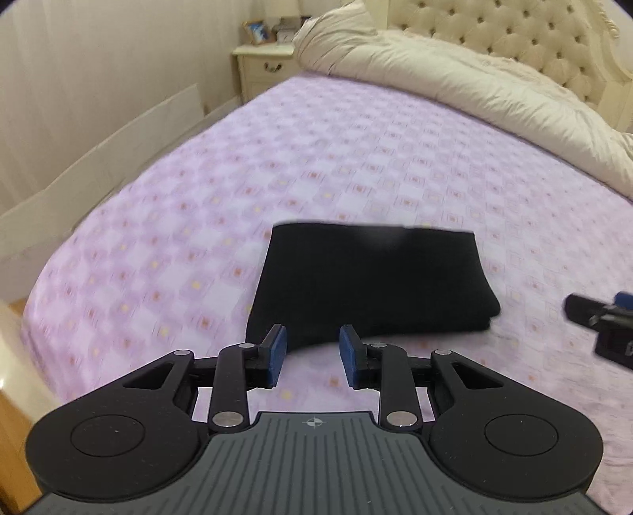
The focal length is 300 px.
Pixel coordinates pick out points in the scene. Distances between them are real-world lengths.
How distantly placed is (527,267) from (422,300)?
237 mm

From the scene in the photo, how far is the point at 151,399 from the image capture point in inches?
2.44

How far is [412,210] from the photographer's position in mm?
454

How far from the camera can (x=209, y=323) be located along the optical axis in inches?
12.78

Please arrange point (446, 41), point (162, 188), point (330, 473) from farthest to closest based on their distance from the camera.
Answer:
point (446, 41) → point (162, 188) → point (330, 473)

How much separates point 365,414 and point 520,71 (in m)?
1.48

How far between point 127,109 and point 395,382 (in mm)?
1484

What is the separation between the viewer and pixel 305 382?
0.961 feet

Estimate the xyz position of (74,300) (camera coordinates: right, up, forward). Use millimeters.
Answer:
(-365, -55, 331)

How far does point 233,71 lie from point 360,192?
4.992ft

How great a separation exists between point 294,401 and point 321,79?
94.1 centimetres

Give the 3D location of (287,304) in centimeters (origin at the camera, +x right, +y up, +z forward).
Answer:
(-3.1, -4.5, 32.9)

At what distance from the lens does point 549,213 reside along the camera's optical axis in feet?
1.57

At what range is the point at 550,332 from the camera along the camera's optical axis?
0.32 meters

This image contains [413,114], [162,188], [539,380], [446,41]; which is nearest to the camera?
[539,380]

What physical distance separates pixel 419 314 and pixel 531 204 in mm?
432

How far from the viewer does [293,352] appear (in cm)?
31.2

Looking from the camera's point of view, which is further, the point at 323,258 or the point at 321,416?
the point at 323,258

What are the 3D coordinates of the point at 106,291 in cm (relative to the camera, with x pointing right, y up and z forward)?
(-30.0, -3.9, 34.3)

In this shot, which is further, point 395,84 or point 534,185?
point 395,84

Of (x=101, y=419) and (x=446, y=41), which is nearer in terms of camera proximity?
(x=101, y=419)

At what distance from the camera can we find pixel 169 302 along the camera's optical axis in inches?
13.35

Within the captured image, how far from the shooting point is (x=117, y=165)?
108.4 cm
